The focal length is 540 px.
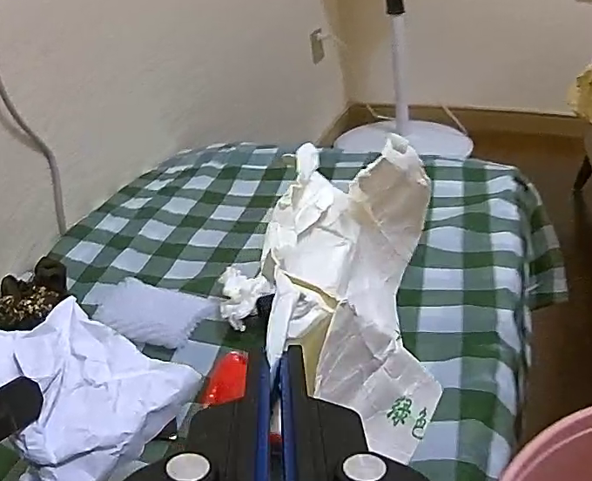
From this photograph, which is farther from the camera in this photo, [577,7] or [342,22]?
[342,22]

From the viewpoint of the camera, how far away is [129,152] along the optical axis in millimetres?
677

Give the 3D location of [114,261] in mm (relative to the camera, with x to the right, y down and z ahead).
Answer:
(-178, 21, 505)

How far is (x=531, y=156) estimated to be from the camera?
4.649ft

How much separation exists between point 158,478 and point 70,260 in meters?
0.479

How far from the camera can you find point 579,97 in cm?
105.4

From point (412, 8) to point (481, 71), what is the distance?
278mm

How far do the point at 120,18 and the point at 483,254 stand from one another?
20.41 inches

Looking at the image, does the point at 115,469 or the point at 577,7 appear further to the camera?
the point at 577,7

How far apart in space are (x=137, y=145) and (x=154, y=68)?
0.117 meters

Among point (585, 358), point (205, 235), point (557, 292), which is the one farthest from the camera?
point (585, 358)

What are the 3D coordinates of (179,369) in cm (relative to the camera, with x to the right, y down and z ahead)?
(-5.0, 5.6, 22.3)

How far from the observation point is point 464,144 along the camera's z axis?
141.6 centimetres

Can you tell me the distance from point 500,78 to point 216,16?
0.976m

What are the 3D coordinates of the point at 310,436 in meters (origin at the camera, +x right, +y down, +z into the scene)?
(0.003, 0.034, 0.090)

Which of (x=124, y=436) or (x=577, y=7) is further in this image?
(x=577, y=7)

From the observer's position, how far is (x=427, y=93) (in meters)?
1.560

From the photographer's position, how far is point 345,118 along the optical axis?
162.7 cm

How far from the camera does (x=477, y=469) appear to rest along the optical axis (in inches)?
10.61

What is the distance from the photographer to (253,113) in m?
1.034

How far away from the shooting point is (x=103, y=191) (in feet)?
2.067

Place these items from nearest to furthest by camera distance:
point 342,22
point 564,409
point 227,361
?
1. point 227,361
2. point 564,409
3. point 342,22

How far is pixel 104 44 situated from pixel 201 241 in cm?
28.7
